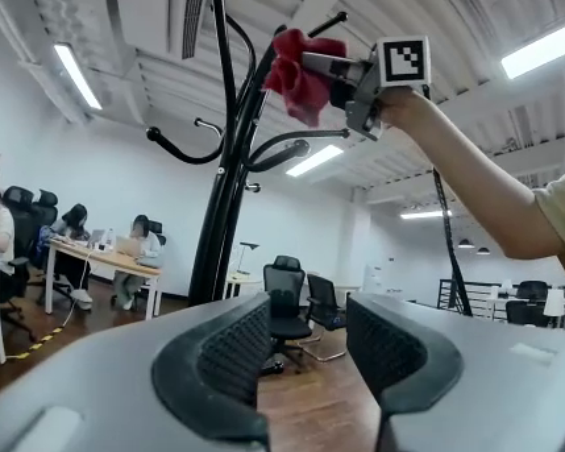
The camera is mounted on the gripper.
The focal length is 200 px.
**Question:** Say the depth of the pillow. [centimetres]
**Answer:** pillow not visible

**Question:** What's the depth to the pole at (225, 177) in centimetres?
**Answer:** about 27.5 centimetres

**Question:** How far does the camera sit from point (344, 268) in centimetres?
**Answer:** about 424.8 centimetres

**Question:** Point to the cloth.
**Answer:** (302, 77)

